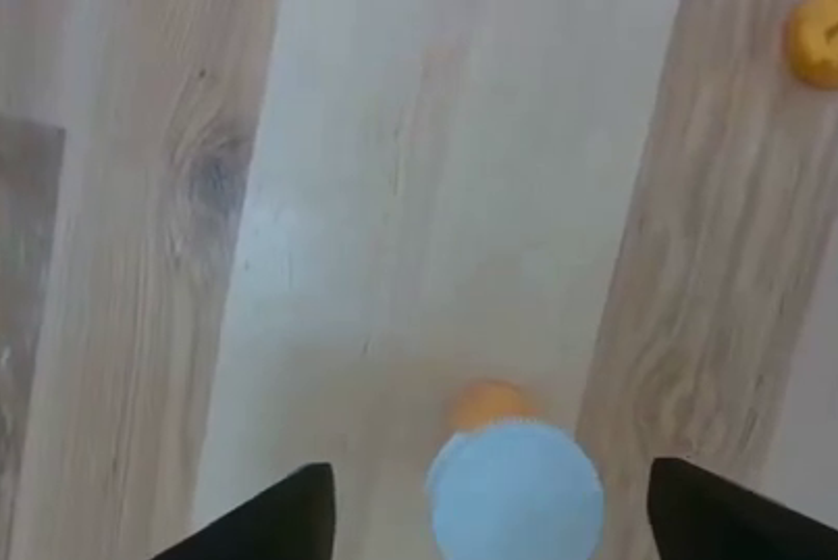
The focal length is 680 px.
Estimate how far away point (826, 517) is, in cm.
16.4
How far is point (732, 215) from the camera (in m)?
0.156
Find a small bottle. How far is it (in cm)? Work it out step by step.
Position in the image: (514, 479)
Edge pixels: (445, 556), (567, 434)
Size in pixels = √((567 - 445)² + (556 - 434)²) = 173 px
Actual size ≈ 2.6 cm
Depth = focal length · actual size / size in pixels = 680 · 2.6 / 173 = 10.2 cm
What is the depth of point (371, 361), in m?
0.163
